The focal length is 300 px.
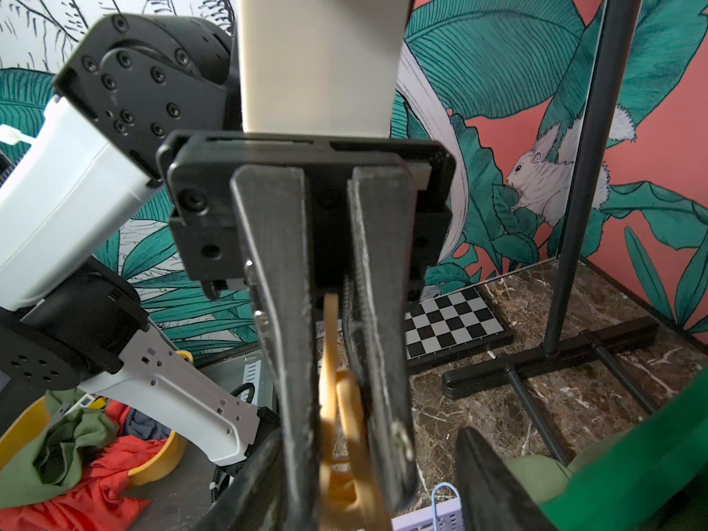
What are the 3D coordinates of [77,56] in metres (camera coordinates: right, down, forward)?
(-0.121, -0.085, 0.139)

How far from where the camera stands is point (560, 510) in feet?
0.98

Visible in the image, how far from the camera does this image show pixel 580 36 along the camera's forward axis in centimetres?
50.4

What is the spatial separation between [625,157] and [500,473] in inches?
28.48

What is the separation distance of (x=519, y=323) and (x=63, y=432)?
32.20 inches

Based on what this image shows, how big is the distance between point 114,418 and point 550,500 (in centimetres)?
67.3

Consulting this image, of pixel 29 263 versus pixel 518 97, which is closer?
pixel 29 263

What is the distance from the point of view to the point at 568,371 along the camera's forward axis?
50.0 centimetres

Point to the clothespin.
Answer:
[338, 414]

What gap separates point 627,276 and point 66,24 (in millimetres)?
1015

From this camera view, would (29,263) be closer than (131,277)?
Yes

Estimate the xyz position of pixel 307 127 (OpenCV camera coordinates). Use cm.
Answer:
(-1.7, -4.9, 11.6)

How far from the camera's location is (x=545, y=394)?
0.48 meters

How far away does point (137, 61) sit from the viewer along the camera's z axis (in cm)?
13.9

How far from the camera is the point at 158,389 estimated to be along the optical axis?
12.34 inches

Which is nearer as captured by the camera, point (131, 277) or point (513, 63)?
point (513, 63)

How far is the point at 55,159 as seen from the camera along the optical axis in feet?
0.56

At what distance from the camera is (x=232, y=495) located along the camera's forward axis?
0.200ft
